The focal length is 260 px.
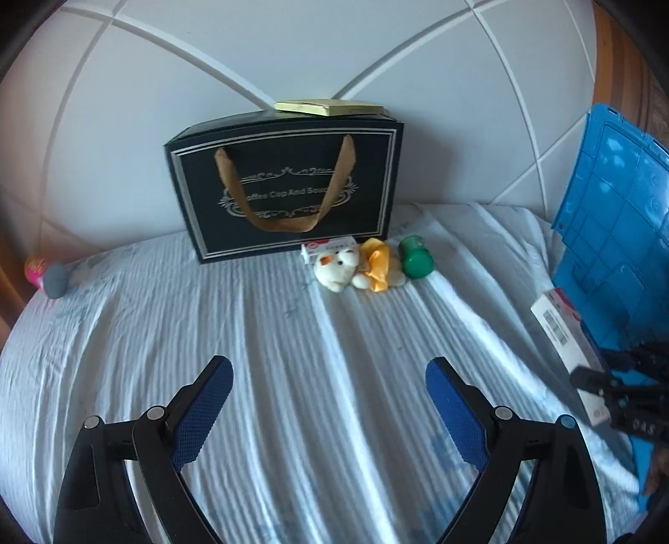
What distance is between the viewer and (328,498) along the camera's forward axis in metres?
0.154

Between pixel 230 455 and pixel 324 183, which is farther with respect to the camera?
pixel 324 183

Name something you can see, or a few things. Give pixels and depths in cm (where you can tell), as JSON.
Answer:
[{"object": "crate", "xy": [615, 234]}, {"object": "wrinkled sheet", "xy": [209, 318], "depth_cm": 27.6}, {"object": "green jar", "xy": [416, 257], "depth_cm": 30.6}, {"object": "small plush bear", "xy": [356, 268], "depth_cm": 29.6}, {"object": "gold box", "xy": [330, 107], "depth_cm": 22.6}, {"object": "small red-white box", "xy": [328, 248]}]

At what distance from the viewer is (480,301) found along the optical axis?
29.6 centimetres

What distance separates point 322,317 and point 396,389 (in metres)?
0.111

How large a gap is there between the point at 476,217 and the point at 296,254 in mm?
372

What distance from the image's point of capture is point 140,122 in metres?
0.260

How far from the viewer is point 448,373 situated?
0.093 m

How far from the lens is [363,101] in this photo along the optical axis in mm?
330

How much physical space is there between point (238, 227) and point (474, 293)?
32.3 centimetres

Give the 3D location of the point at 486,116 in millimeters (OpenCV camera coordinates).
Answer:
(314, -340, 364)

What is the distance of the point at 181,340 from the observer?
25.3 centimetres

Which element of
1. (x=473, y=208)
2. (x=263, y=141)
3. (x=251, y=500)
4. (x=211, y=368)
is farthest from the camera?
(x=473, y=208)

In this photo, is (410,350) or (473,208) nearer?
(410,350)

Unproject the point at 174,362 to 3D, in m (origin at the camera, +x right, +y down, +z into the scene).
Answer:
(-0.168, 0.082, 0.234)

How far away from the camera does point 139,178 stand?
322 mm

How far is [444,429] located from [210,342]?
25.3cm

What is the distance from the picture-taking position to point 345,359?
24.6 centimetres
